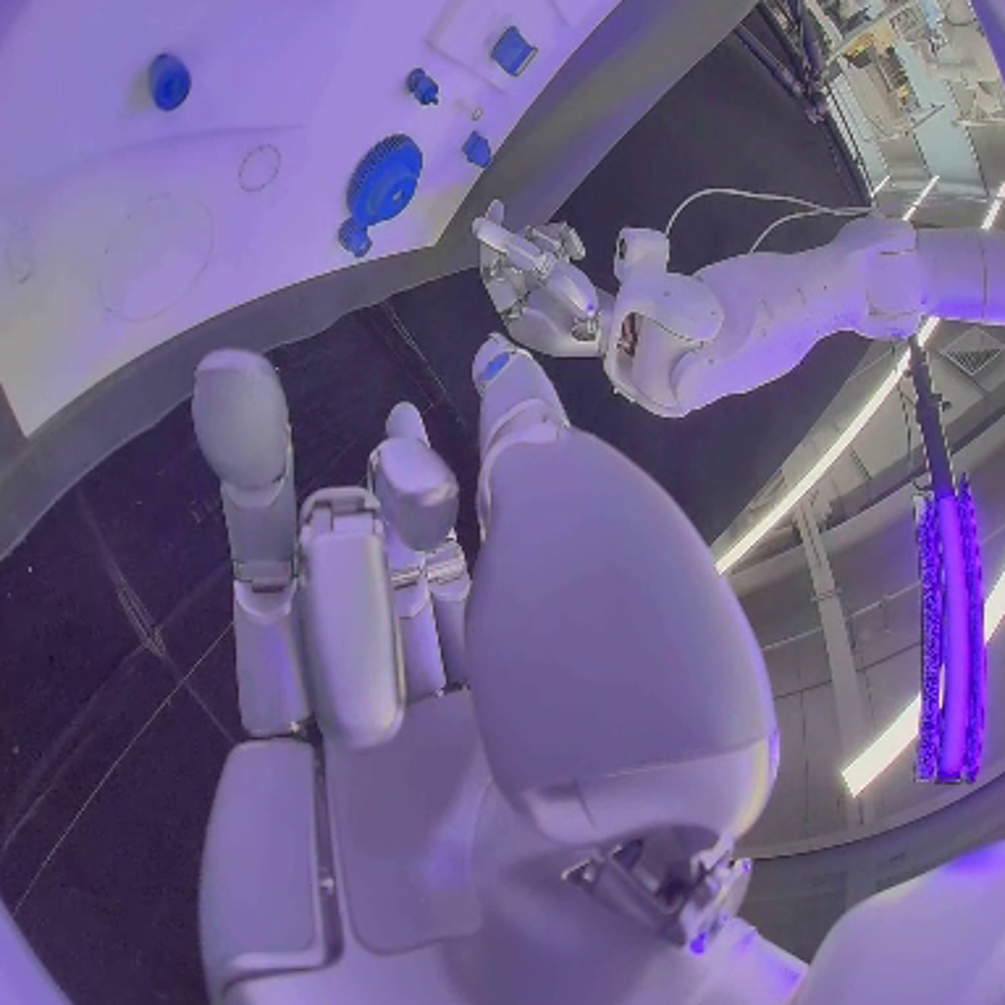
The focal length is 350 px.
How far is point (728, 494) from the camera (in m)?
1.12
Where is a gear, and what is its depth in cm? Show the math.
Pixel: (384, 179)
Edge pixels: (357, 220), (414, 141)
Apparent size = √((414 − 357)² + (220 − 141)²) = 97 px
Real size ≈ 5.9 cm
Depth = focal length × real size ÷ apparent size = 350 × 5.9 ÷ 97 = 21.3 cm
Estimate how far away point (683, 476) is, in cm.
110.0
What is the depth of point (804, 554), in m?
2.00
